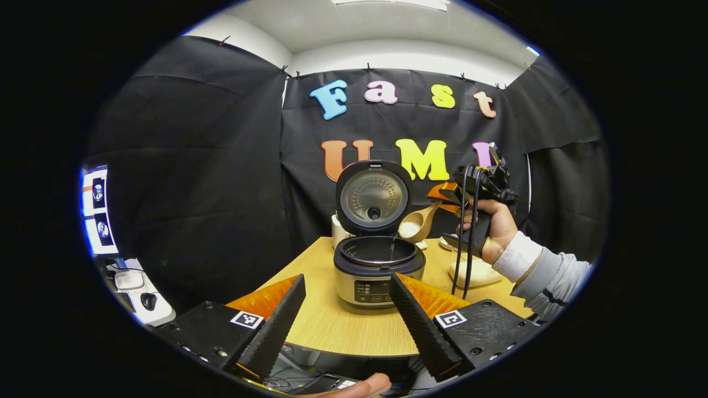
[request] Is distance camera to the spot at [299, 223] smaller than 70 inches? Yes or no?
[reply] Yes
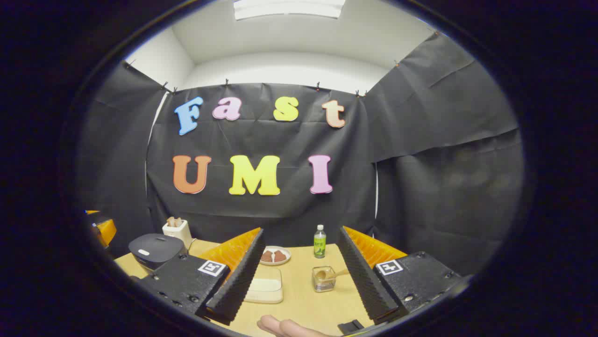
[request] Is distance camera to the spot at [320, 135] smaller than 59 inches? Yes or no?
[reply] Yes
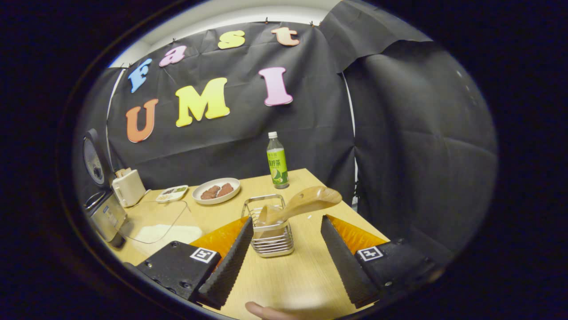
[request] Is distance camera to the spot at [334, 227] smaller than 9 inches? Yes or no?
[reply] Yes
